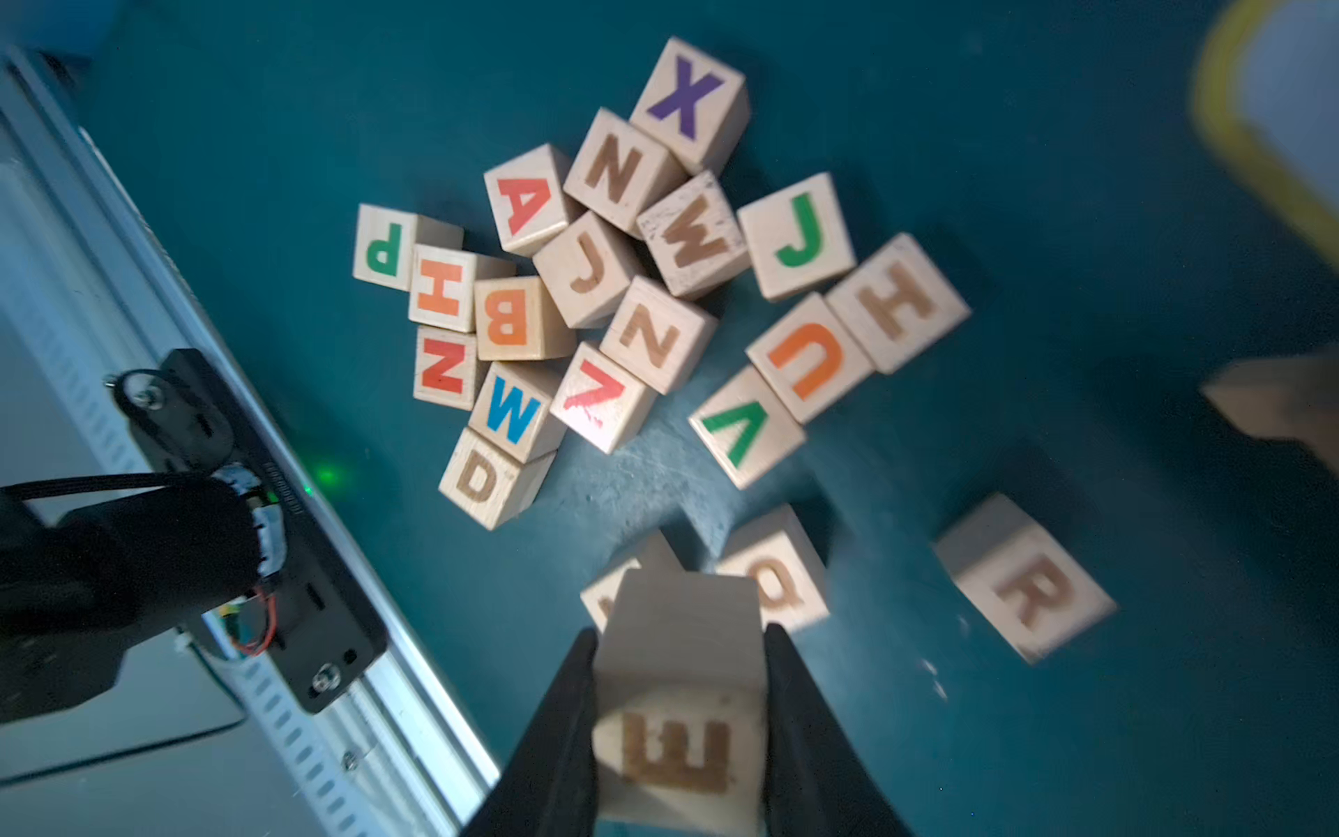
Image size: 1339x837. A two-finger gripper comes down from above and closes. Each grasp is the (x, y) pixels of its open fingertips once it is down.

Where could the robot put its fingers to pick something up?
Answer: [[967, 443], [1035, 679]]

